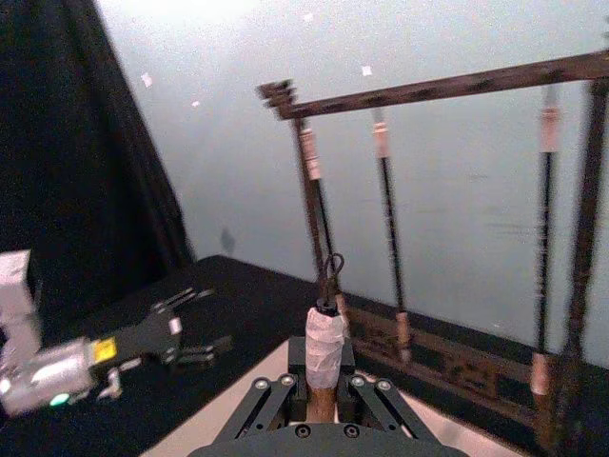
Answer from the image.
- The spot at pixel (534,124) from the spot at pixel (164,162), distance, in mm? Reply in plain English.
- Going straight from the spot at pixel (534,124) to the spot at pixel (164,162) covers 865 millimetres.
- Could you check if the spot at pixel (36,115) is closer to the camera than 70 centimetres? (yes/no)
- No.
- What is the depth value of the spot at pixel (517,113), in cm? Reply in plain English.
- From the lens, the spot at pixel (517,113) is about 38.2 centimetres away.
